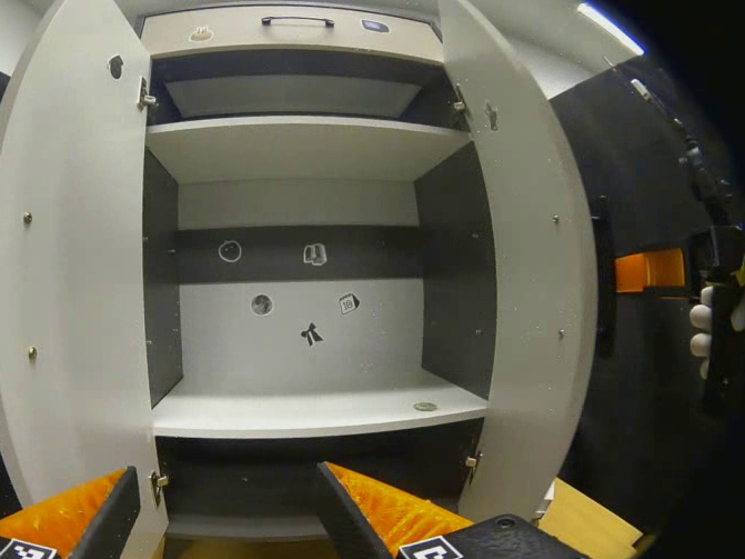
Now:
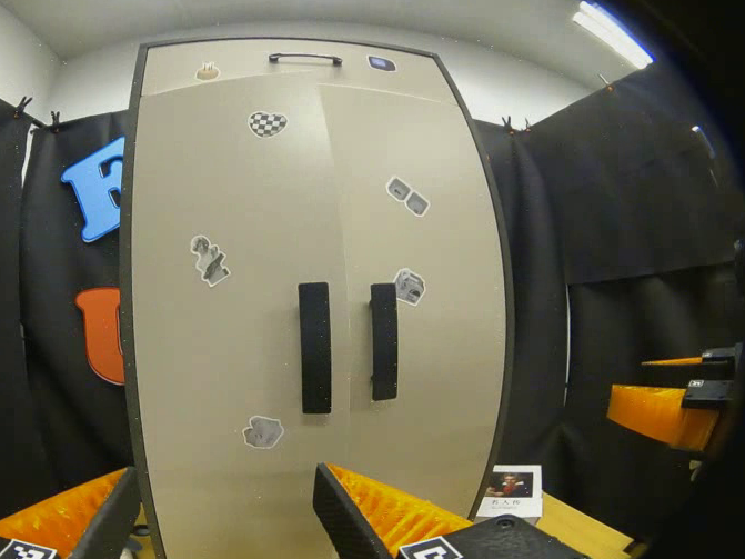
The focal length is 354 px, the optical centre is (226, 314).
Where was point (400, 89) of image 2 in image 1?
[393, 48]
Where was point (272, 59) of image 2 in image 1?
[265, 21]
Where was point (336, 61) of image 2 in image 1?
[329, 23]
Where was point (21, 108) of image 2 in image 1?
hidden
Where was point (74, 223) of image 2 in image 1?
hidden
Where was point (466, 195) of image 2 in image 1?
moved
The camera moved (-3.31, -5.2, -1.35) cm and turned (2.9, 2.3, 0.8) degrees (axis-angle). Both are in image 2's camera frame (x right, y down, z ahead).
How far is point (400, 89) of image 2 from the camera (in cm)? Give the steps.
In image 1: (393, 48)
Lens distortion: too large to triangulate
Depth by eye ≈ 37.9 cm
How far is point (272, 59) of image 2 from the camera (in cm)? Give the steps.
In image 1: (265, 21)
Lens distortion: too large to triangulate
Depth by eye ≈ 39.9 cm
